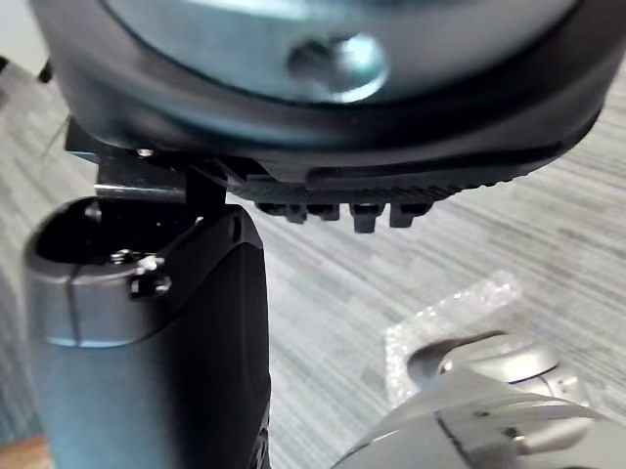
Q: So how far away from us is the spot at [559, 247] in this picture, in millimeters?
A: 509 mm, roughly.
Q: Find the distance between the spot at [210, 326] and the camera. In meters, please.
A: I'd say 0.062 m.
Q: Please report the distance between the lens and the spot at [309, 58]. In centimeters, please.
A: Maybe 4.6 cm.
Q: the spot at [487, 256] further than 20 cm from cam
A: Yes.
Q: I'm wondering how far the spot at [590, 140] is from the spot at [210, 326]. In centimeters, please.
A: Looks like 68.2 cm.
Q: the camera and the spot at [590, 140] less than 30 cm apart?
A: No.
